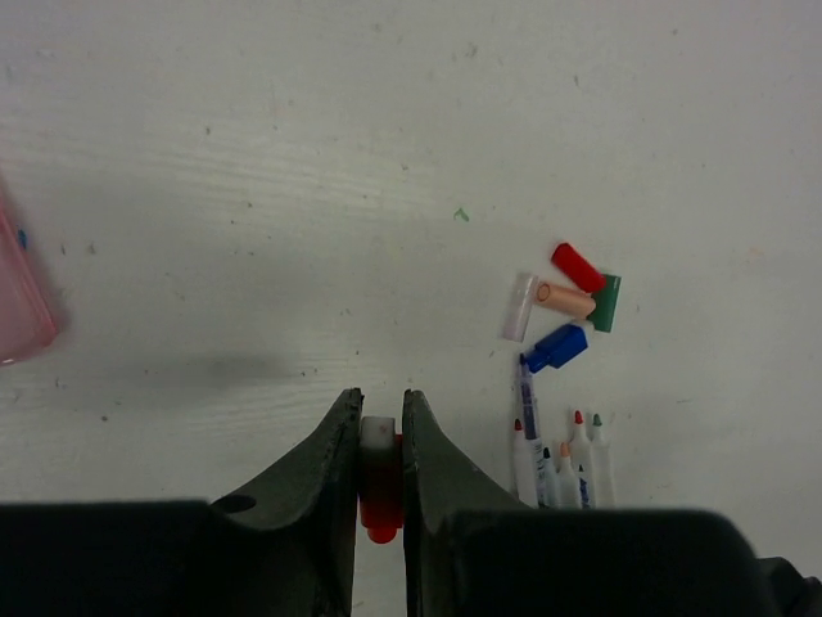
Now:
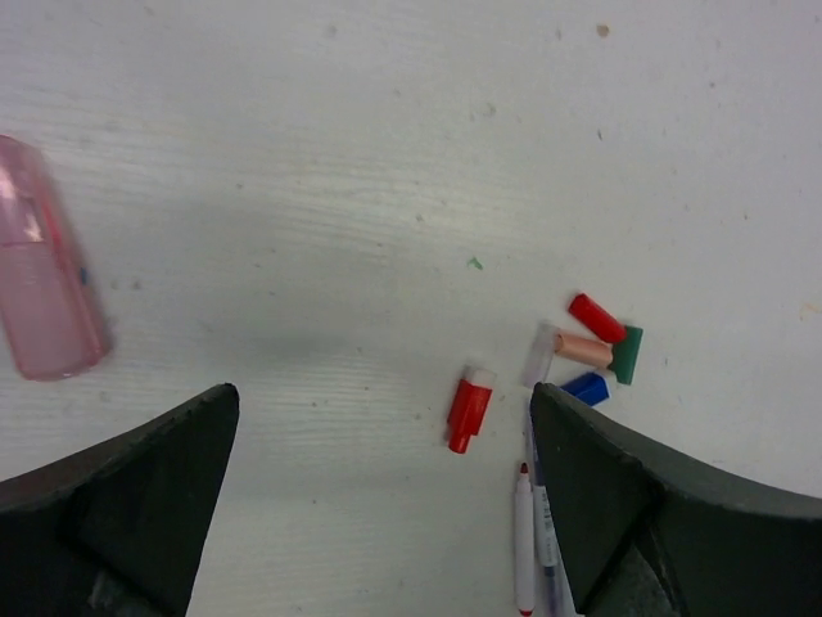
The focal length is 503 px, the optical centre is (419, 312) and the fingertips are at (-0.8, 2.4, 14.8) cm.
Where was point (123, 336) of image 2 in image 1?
[80, 309]
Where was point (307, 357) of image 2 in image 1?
[293, 323]
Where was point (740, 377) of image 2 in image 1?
[701, 318]
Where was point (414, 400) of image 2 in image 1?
[405, 362]
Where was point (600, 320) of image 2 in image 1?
[580, 270]
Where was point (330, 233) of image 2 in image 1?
[312, 184]
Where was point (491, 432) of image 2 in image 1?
[481, 389]
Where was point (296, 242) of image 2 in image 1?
[274, 195]
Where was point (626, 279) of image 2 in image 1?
[602, 226]
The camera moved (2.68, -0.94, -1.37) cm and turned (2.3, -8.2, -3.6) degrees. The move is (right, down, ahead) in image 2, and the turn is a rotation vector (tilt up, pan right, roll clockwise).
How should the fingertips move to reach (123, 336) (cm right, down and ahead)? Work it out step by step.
In image 1: (80, 309)
Lens distortion: small
Corrected for the turn = (80, 309) rotated by (-2.3, 8.2, 3.6) degrees = (176, 311)
Parallax in x = 176 - 123 = 53 px
Pixels from centre = 176 - 419 = -243 px
Depth = (focal length * move right - pixels from centre * move ahead) / parallax = (503 * 2.68 - (-243) * (-1.37)) / 53 = (1348.04 - 332.91) / 53 = 1015.13 / 53 = 19.2 cm
Right of the camera = (x - centre x) * depth / focal length = (123 - 419) * 19.2 / 503 = -11.3 cm
Down from the camera = (y - centre y) * depth / focal length = (336 - 312) * 19.2 / 503 = 0.9 cm
Offset = (right, down, depth) - fingertips = (-11.3, 0.9, 19.2) - (-0.8, 2.4, 14.8) = (-10.5, -1.5, 4.4) cm
If I closed now, would that point be between the fingertips? no
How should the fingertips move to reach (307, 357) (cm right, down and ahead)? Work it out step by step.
In image 1: (293, 323)
Lens distortion: small
Corrected for the turn = (293, 323) rotated by (-2.3, 8.2, 3.6) degrees = (366, 337)
Parallax in x = 366 - 307 = 59 px
Pixels from centre = 366 - 419 = -53 px
Depth = (focal length * move right - pixels from centre * move ahead) / parallax = (503 * 2.68 - (-53) * (-1.37)) / 59 = (1348.04 - 72.61) / 59 = 1275.43 / 59 = 21.6 cm
Right of the camera = (x - centre x) * depth / focal length = (307 - 419) * 21.6 / 503 = -4.8 cm
Down from the camera = (y - centre y) * depth / focal length = (357 - 312) * 21.6 / 503 = 1.9 cm
Offset = (right, down, depth) - fingertips = (-4.8, 1.9, 21.6) - (-0.8, 2.4, 14.8) = (-4.0, -0.5, 6.8) cm
If I closed now, would that point be between the fingertips? no
